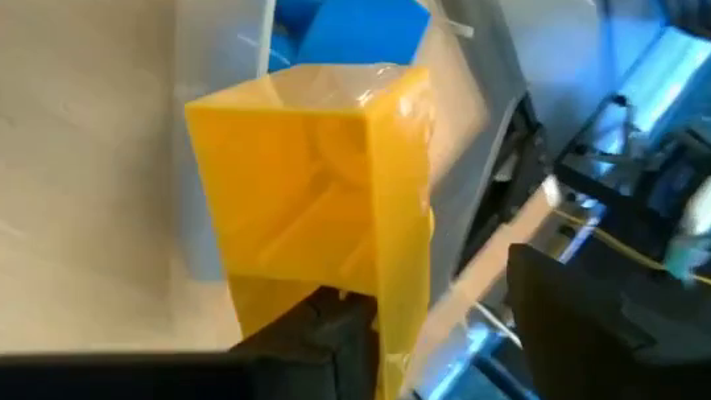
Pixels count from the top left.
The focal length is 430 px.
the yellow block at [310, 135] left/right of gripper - Left.
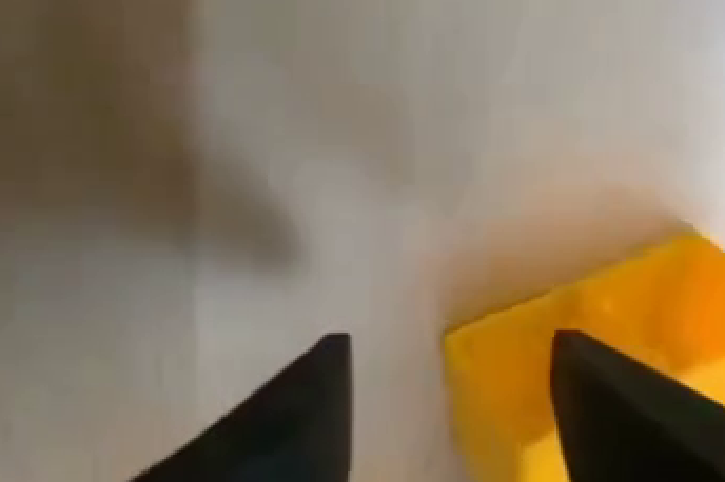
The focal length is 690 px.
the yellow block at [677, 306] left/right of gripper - Right.
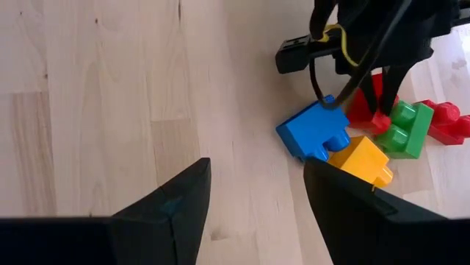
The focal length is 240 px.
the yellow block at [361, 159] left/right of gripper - Right.
